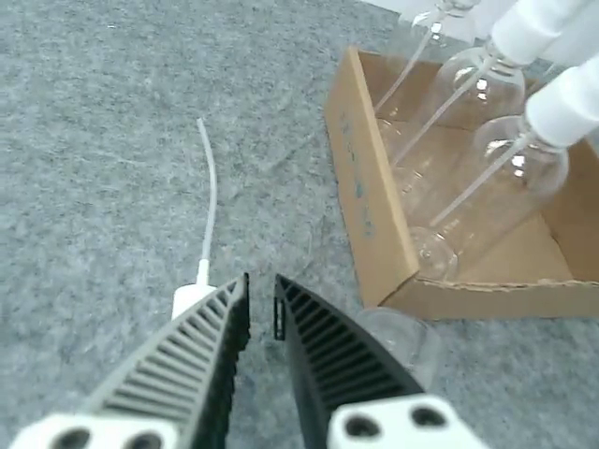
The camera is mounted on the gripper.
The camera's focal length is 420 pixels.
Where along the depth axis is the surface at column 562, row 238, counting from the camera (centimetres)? About 28.0 centimetres.
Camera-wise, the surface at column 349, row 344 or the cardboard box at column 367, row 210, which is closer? The surface at column 349, row 344, I think.
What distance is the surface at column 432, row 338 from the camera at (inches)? Close to 8.6 inches.
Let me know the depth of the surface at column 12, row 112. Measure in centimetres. 23.0 centimetres.
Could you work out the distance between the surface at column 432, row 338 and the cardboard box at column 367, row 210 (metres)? Estimated: 0.074 metres.
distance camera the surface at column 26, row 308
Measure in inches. Roughly 7.1 inches from the viewpoint.
